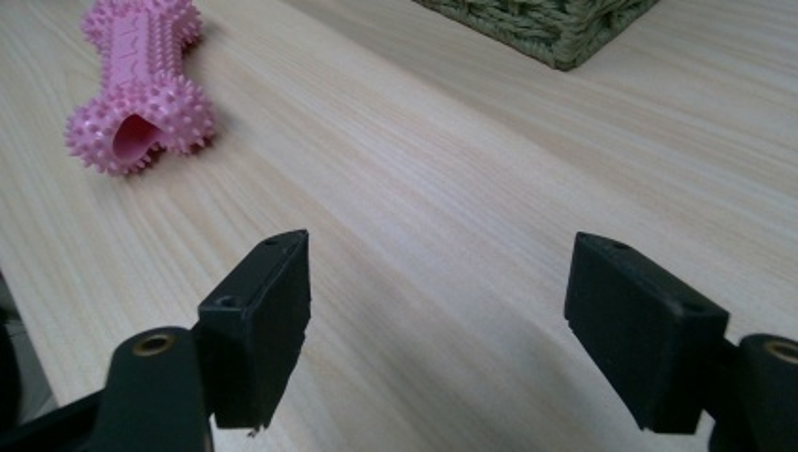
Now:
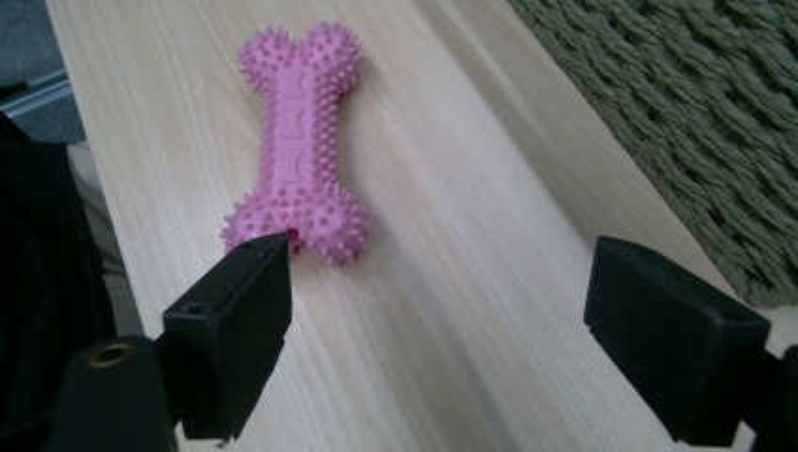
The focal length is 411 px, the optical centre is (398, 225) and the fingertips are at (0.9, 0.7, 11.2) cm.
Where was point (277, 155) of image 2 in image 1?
[114, 69]
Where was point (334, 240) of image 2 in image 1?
[179, 118]
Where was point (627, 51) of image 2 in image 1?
out of view
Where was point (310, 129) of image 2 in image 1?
[143, 45]
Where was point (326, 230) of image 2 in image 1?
[168, 111]
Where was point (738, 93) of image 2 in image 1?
out of view
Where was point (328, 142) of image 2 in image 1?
[163, 53]
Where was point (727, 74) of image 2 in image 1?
out of view
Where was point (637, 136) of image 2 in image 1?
out of view
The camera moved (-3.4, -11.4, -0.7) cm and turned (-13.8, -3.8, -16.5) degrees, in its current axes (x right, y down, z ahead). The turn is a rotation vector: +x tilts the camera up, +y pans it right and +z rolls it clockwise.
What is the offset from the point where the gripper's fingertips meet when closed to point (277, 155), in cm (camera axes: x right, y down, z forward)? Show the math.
Same point in image 1: (114, 69)
Lens distortion: small
With the camera's turn undone = (114, 69) rotated by (13.8, 3.8, 16.5) degrees = (188, -132)
Shift in y = -132 - 155 = -287 px
Pixels from centre = -132 - 225 = -357 px
Depth = (focal length * move down - pixels from centre * move ahead) / shift = (411 * (-11.4) - (-357) * (-0.7)) / (-287) = (-4685.4 - 249.9) / (-287) = -4935.3 / (-287) = 17.2 cm
Right of the camera = (x - centre x) * depth / focal length = (277 - 398) * 17.2 / 411 = -5.1 cm
Down from the camera = (y - centre y) * depth / focal length = (155 - 225) * 17.2 / 411 = -2.9 cm
From the fingertips = (right, down, depth) - fingertips = (-5.1, -2.9, 17.2) - (0.9, 0.7, 11.2) = (-6.0, -3.6, 6.0) cm
Is that point where the fingertips would close? no
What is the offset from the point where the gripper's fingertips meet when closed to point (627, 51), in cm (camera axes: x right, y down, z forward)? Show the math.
Same point in image 1: out of view, so can't triangulate
Depth by eye: about 16.3 cm
Right of the camera: about 9.2 cm
Down from the camera: about -7.0 cm
From the fingertips = (right, down, depth) - fingertips = (9.2, -7.0, 16.3) - (0.9, 0.7, 11.2) = (8.3, -7.7, 5.1) cm
Is that point where the fingertips would close? no
